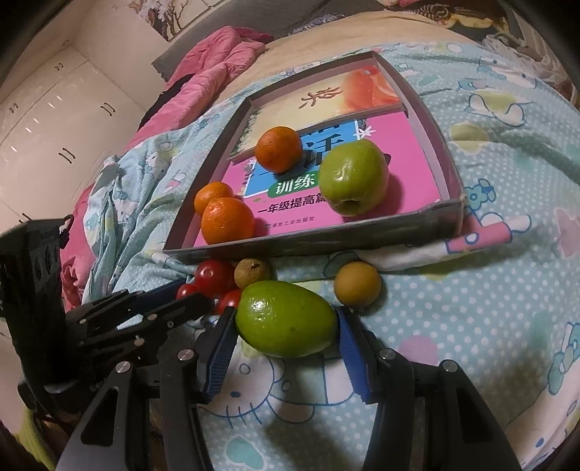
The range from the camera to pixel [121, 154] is 43.9 centimeters.
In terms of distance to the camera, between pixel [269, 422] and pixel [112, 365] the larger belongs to pixel [269, 422].
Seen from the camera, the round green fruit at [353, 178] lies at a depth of 10.3 centimeters.
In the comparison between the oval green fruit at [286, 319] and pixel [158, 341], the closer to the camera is the oval green fruit at [286, 319].
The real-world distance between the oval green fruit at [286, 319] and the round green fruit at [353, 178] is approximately 7.5 centimeters.
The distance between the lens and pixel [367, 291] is 10.3 centimeters.
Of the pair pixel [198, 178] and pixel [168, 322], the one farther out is pixel [198, 178].
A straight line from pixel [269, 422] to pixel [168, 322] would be 9.3 centimeters long.
